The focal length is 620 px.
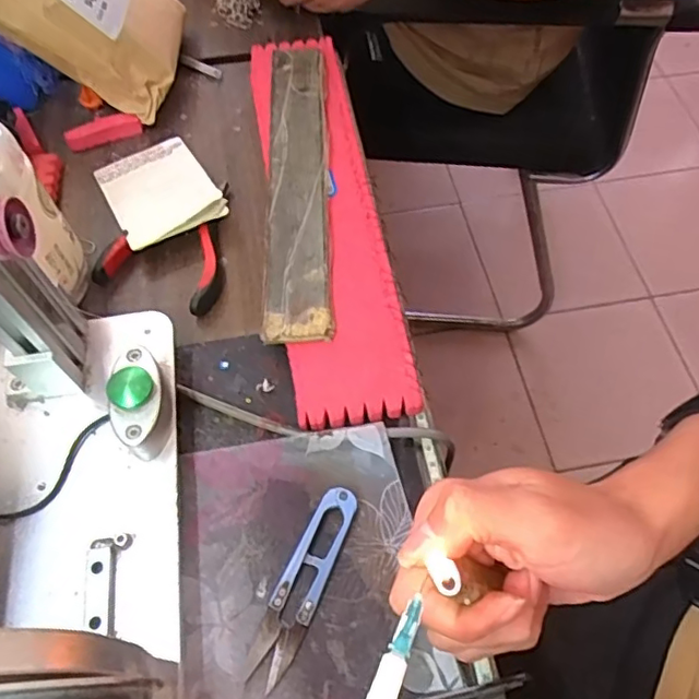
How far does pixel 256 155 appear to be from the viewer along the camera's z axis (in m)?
0.466

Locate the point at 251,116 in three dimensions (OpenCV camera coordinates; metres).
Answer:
(-0.077, -0.184, 0.484)

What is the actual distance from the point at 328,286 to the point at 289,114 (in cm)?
15.9

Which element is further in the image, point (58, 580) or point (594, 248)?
point (594, 248)

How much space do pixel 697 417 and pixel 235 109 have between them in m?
0.396

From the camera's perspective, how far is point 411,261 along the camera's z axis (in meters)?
1.322

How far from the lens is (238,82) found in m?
0.504

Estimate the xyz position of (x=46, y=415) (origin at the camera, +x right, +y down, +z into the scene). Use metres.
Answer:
(-0.172, 0.037, 0.348)

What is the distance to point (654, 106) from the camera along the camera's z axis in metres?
1.385

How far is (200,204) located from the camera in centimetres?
42.0

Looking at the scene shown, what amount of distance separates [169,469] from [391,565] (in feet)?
0.426

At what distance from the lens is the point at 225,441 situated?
1.184ft

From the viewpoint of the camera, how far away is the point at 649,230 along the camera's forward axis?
1.252m

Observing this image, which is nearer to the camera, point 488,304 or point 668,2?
point 668,2

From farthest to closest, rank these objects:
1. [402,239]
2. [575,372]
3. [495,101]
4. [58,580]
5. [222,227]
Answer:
[402,239] → [575,372] → [495,101] → [222,227] → [58,580]

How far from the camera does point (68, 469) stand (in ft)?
1.094

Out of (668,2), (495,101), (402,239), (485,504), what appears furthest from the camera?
(402,239)

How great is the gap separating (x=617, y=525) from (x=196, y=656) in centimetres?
21.1

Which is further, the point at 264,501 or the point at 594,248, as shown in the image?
the point at 594,248

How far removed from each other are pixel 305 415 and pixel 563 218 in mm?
1008

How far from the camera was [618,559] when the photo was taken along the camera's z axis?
0.220 meters

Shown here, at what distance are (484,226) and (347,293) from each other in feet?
2.887

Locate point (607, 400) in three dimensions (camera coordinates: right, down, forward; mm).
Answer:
(464, 91, 1114)
